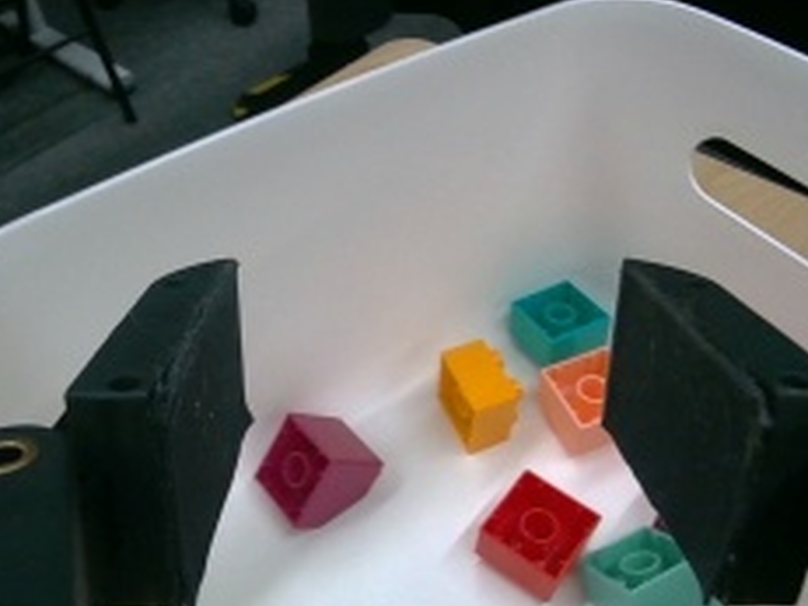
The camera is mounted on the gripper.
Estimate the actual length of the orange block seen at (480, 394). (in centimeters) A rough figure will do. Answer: 4
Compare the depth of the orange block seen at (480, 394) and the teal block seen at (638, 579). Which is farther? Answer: orange block
